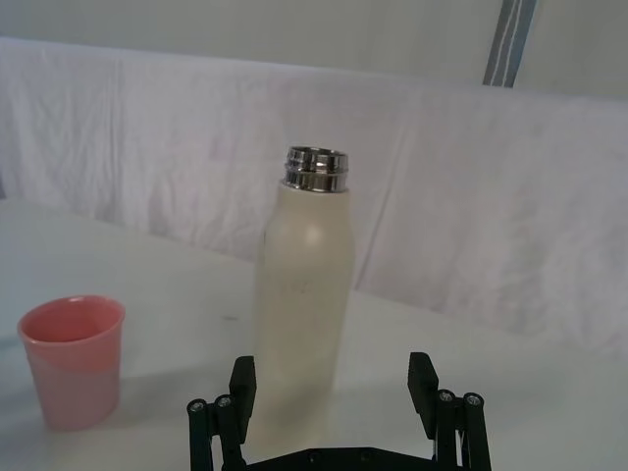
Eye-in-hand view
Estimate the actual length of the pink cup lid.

approx. 0.100 metres

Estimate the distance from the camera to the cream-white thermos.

approx. 0.237 metres

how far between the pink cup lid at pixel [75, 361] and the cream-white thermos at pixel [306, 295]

approx. 0.170 metres

